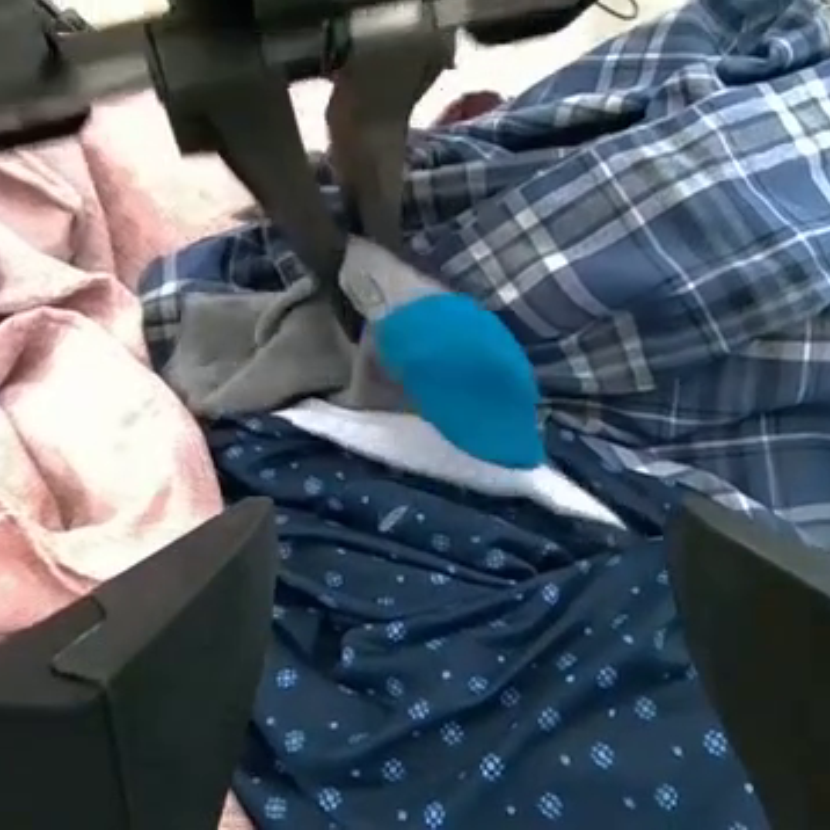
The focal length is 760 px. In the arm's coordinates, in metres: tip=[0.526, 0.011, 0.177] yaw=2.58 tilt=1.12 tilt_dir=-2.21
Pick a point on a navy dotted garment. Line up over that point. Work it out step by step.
Navy dotted garment: pixel (474, 622)
Going straight down, the gripper lands at: (396, 745)
Gap right in the picture: about 0.019 m
Gap up in the picture: about 0.028 m
Picture right, in the arm's axes = (cos(yaw), sin(yaw)) = (cos(2.58), sin(2.58)) = (-0.846, 0.533)
Picture up, in the arm's axes = (-sin(yaw), cos(yaw)) = (-0.533, -0.846)
Move = gap right * picture right + gap up * picture up = 0.019 * (-0.846, 0.533) + 0.028 * (-0.533, -0.846) = (-0.031, -0.014) m
Target = tip + move = (0.526, 0.011) + (-0.031, -0.014) = (0.495, -0.003) m
Length of the move = sqrt((-0.031)^2 + (-0.014)^2) = 0.034 m
Lined up already (within 0.02 m)? 0.034 >= 0.02, so no
